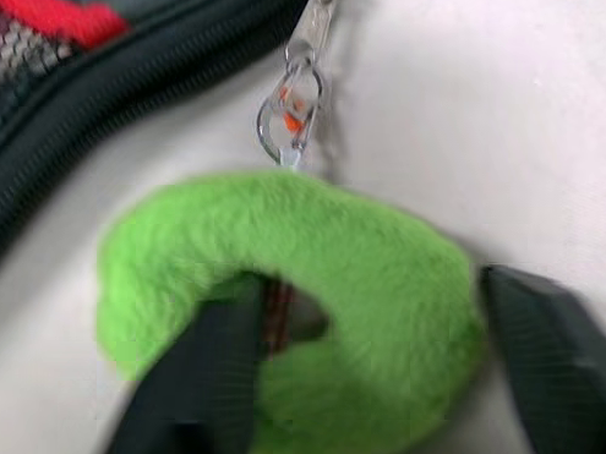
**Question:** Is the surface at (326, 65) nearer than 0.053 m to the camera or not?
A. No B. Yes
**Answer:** A.

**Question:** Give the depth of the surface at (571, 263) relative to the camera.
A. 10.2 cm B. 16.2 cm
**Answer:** A.

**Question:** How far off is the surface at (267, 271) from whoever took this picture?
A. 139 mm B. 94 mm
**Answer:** B.

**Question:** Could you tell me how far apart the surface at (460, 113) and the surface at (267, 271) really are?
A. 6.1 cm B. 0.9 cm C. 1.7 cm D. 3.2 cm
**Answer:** A.

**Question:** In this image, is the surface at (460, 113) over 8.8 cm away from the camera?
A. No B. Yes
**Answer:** B.

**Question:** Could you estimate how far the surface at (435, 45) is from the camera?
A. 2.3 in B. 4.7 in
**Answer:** B.

